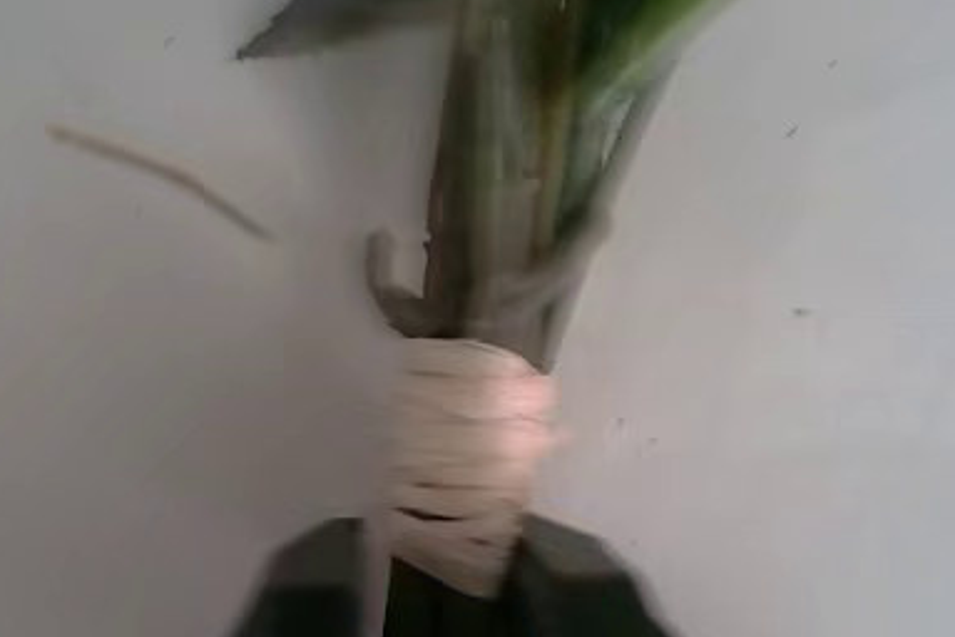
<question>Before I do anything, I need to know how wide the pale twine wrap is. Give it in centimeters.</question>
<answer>1.3cm</answer>
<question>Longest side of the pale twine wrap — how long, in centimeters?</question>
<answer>2.1cm</answer>
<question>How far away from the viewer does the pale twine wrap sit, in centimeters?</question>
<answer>8.7cm</answer>
